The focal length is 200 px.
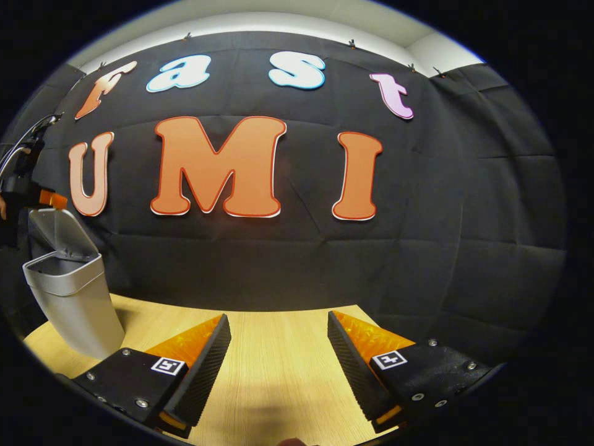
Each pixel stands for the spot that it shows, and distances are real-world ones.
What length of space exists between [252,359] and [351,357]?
0.48 m

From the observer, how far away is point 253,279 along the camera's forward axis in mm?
591

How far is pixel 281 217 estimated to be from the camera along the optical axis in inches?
22.05

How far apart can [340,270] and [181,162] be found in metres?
0.62

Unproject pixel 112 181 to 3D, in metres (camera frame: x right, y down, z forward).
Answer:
(-0.564, -0.155, 0.402)

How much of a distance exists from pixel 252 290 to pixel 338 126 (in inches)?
25.60

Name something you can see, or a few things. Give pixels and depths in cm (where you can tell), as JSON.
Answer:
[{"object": "light wooden table", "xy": [276, 328], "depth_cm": 55.6}, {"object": "grey desktop bin", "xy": [75, 303]}, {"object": "cable", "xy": [12, 152]}]

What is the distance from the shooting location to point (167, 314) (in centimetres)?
53.2

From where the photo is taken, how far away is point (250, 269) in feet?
1.90

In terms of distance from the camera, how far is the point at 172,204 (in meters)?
0.47

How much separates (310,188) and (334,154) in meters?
0.14

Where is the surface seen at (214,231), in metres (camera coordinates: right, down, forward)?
(-0.232, 0.026, 0.526)

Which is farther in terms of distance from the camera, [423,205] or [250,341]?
[423,205]

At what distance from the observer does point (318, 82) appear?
50.4 centimetres

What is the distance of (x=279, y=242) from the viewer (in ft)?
1.90

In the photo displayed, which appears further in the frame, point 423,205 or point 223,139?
point 423,205

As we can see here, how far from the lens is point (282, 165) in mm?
527
